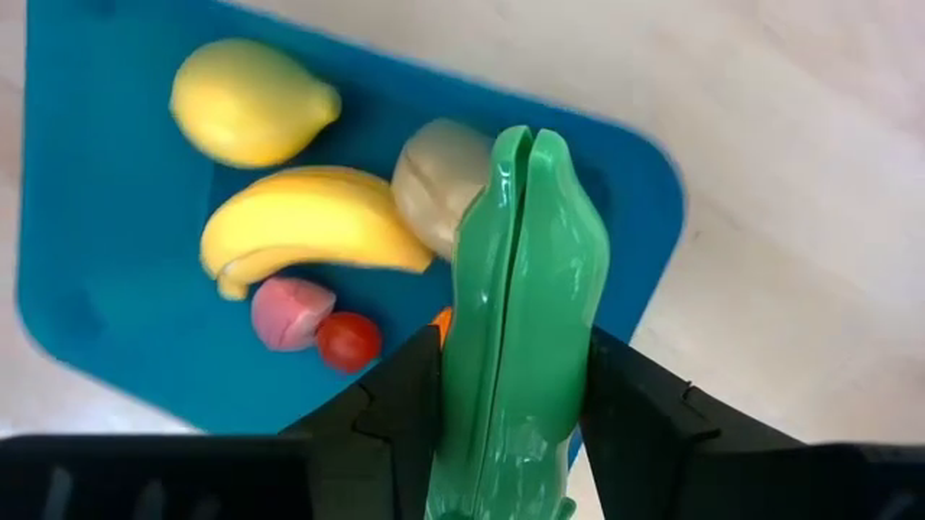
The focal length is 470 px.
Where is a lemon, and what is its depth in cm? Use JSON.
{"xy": [252, 100], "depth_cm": 15.1}
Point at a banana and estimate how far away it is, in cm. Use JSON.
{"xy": [310, 224], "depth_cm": 16.1}
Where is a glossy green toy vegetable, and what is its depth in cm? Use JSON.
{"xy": [519, 275], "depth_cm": 7.5}
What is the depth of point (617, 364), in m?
0.081
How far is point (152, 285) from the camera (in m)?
0.181
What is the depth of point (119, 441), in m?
0.034
